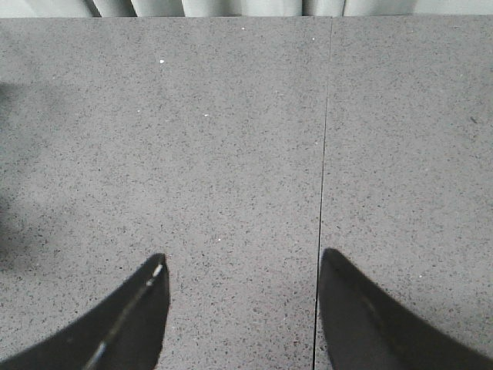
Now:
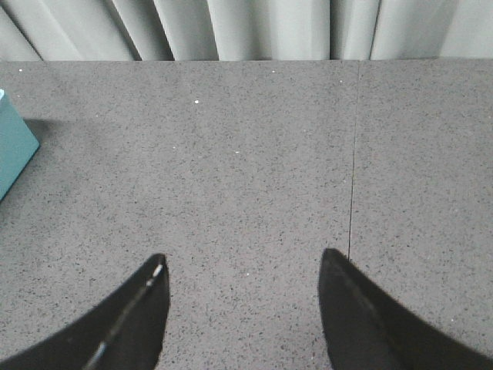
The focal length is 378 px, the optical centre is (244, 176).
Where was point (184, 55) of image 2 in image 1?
[147, 11]
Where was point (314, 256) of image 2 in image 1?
[286, 219]
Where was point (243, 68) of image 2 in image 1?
[210, 24]
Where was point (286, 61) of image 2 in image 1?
[256, 17]
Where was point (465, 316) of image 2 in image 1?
[433, 272]
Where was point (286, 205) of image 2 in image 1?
[257, 169]
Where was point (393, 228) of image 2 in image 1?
[364, 189]
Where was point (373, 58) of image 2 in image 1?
[347, 14]
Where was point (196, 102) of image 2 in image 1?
[161, 61]
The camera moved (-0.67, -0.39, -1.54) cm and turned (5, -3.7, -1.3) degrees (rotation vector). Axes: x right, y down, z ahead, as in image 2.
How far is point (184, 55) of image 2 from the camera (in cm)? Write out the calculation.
Same point in image 1: (147, 11)
Lens distortion: small
Corrected for the turn = (147, 11) rotated by (-5, 3.7, 1.3) degrees = (179, 49)
Shift in y = 49 - 55 = -6 px, too small to triangulate
Estimated depth ≈ 68.9 cm
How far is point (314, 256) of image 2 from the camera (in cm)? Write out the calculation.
Same point in image 1: (286, 219)
Lens distortion: small
Corrected for the turn = (286, 219) rotated by (-5, 3.7, 1.3) degrees = (310, 255)
Shift in x = 310 - 314 = -4 px, too small to triangulate
Estimated depth ≈ 41.3 cm
